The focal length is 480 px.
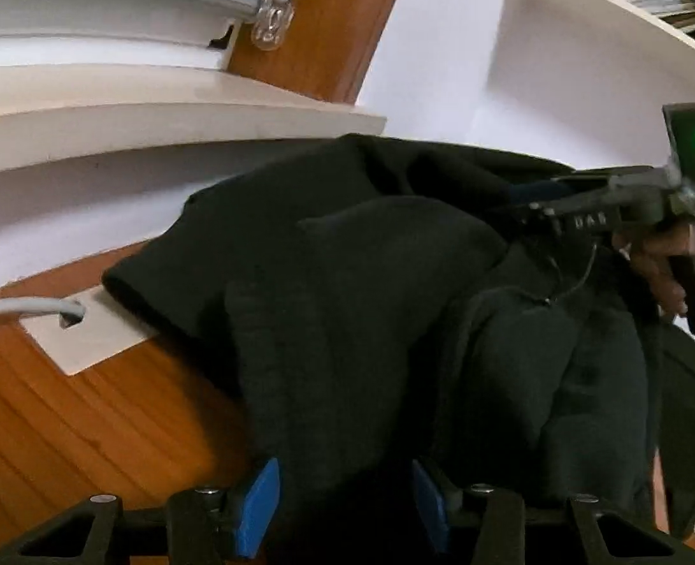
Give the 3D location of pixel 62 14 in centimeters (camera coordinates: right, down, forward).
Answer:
(-18.9, -18.9, 24.6)

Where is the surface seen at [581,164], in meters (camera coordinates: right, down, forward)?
(0.477, -0.257, 0.894)

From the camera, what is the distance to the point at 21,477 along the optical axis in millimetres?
132

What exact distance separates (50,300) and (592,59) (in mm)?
990

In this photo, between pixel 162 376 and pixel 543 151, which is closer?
pixel 162 376

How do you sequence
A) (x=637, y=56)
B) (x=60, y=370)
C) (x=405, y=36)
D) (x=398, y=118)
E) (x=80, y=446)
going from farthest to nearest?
1. (x=637, y=56)
2. (x=398, y=118)
3. (x=405, y=36)
4. (x=60, y=370)
5. (x=80, y=446)

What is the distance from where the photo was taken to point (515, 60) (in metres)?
0.87

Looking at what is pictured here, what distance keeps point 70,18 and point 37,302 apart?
0.666 ft

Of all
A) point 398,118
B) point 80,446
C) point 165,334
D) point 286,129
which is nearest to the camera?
point 80,446

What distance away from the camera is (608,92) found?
32.25 inches

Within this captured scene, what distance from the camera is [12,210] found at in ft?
0.69

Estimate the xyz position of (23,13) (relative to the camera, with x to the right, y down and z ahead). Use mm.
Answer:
(-202, -181, 218)

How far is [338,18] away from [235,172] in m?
0.16

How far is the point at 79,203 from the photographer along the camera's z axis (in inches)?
9.97

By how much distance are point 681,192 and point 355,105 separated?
1.029 feet

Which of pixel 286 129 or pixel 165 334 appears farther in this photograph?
pixel 286 129

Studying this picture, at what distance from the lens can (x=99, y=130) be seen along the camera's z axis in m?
0.20

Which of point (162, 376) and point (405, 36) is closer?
point (162, 376)

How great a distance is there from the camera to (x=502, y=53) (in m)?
0.87

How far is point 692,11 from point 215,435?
0.91 meters

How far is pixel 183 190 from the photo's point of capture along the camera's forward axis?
1.098ft

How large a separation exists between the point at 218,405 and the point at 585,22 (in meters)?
0.96

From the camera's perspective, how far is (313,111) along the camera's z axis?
35.9 cm
